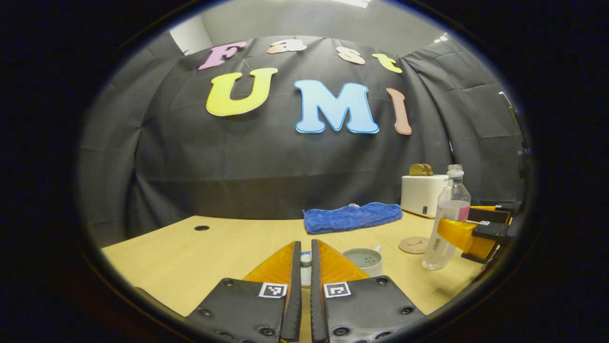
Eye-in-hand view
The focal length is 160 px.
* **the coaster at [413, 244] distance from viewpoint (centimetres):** 25.5
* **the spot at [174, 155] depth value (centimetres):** 52.6
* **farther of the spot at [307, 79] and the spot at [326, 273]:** spot at [307, 79]
